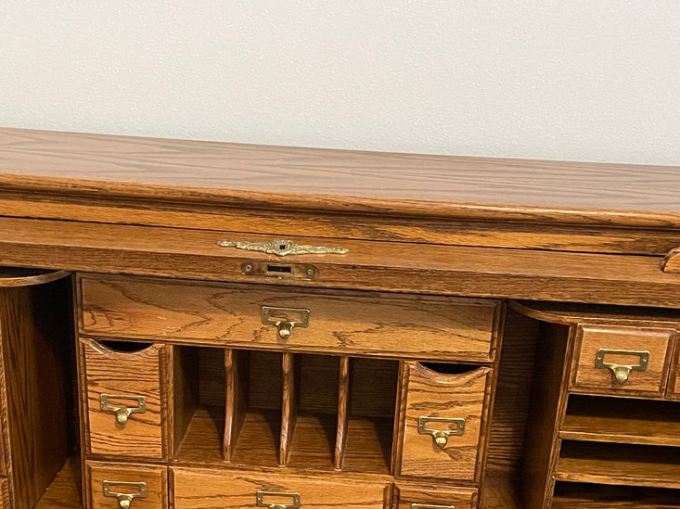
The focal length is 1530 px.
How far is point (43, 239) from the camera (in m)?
1.588
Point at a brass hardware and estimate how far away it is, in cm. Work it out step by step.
Location: (282, 248)
Endpoints: (219, 244), (348, 250)
Span in the image = sqrt((348 - 219)**2 + (250 - 244)**2) = 129 px
Physical span ~ 13.4 cm
Distance from the camera = focal length * physical span / span in the image = 1530 * 13.4 / 129 = 158.9 cm
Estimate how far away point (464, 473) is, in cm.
168.8
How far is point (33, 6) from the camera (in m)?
1.822
